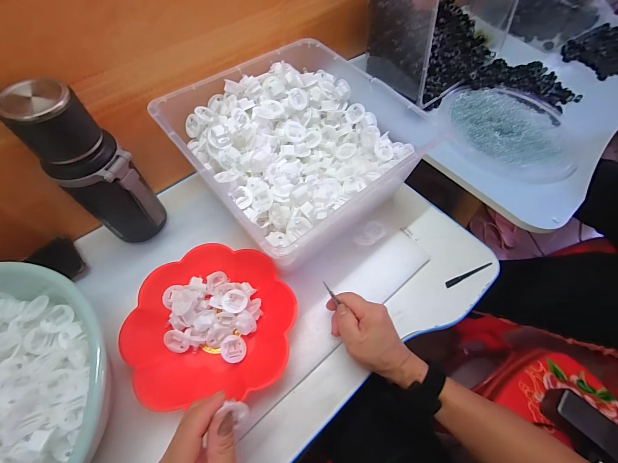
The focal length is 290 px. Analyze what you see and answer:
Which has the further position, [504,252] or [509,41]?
[504,252]

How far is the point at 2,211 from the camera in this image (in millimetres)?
378

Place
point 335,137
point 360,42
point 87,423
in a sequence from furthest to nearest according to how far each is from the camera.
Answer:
point 360,42 → point 335,137 → point 87,423

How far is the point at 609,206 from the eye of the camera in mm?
714

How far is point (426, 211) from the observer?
51.1 centimetres

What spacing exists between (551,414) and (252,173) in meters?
0.68

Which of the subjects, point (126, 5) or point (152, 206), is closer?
point (126, 5)

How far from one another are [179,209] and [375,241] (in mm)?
320

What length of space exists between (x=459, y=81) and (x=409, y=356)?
51.9cm

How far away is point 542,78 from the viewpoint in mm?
604

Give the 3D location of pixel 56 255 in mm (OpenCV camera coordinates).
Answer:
(-378, 36, 437)

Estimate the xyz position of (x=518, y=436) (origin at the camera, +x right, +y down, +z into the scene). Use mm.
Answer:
(207, 203, 290)

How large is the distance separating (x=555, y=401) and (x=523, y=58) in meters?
0.70

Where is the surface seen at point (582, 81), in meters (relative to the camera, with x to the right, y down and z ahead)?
(0.565, -0.310, 0.604)

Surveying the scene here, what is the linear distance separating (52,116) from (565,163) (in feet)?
2.29

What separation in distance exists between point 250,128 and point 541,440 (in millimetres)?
477

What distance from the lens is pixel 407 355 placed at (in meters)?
0.35

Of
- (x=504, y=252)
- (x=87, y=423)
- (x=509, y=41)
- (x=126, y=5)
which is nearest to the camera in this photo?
(x=87, y=423)

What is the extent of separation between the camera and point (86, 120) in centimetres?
30.9

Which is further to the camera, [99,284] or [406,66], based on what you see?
[406,66]

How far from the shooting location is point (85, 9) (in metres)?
0.30

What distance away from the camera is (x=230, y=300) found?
39.0cm

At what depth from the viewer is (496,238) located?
119.6 cm
